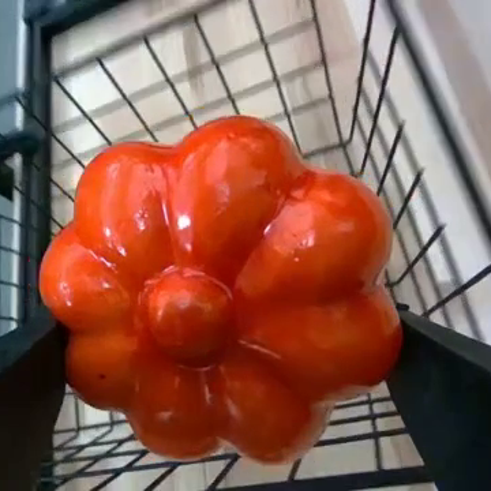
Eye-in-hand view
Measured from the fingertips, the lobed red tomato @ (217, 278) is 0.027 metres away.
